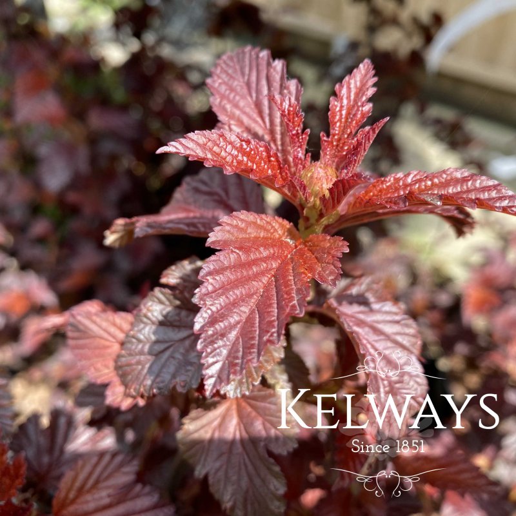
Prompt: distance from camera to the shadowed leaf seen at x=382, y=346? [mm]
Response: ~257mm.

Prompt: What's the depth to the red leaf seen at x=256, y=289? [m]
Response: ~0.23m.

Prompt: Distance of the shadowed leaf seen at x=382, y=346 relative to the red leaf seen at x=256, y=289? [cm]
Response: ~5cm.

